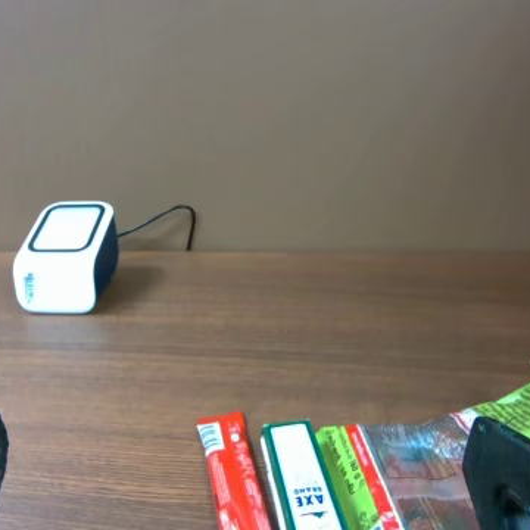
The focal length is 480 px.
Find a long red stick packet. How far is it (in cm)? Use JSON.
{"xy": [221, 429], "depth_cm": 34.0}
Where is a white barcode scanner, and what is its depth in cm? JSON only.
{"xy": [68, 255], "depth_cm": 49.5}
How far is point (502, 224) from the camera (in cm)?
59.6
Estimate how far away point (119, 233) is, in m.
0.65
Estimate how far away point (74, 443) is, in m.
0.34
